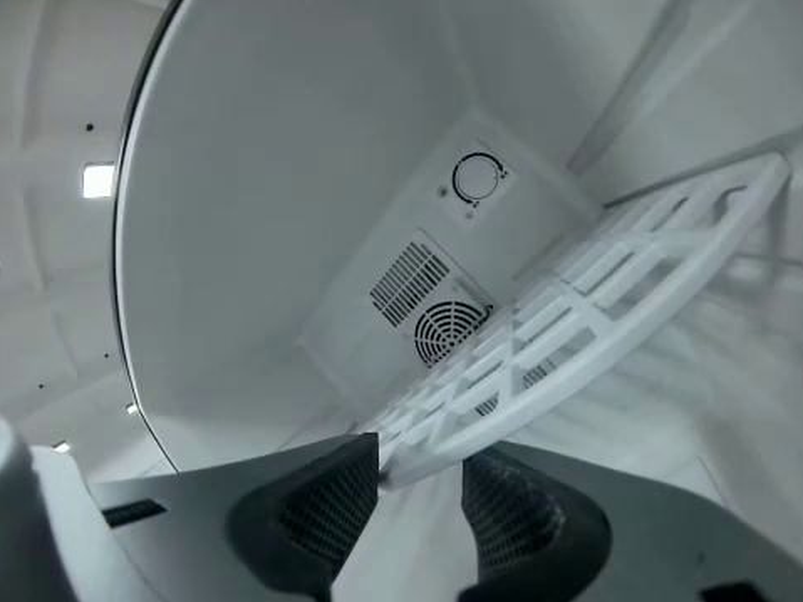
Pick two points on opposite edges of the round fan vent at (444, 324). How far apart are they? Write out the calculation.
True span ≈ 7.0 cm
Endpoints: (415, 350), (468, 305)
Apparent span = √((468 − 415)² + (350 − 305)²) = 70 px
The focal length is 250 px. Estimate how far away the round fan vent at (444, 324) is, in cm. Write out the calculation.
Distance = focal length × true span ÷ apparent span = 250 × 7.0 ÷ 70 = 25.0 cm
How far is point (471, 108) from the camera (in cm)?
18.2
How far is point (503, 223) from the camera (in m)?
0.204
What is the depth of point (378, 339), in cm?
28.1
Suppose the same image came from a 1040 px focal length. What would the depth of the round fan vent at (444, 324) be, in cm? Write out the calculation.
Distance = focal length × true span ÷ apparent span = 1040 × 7.0 ÷ 70 = 104.0 cm
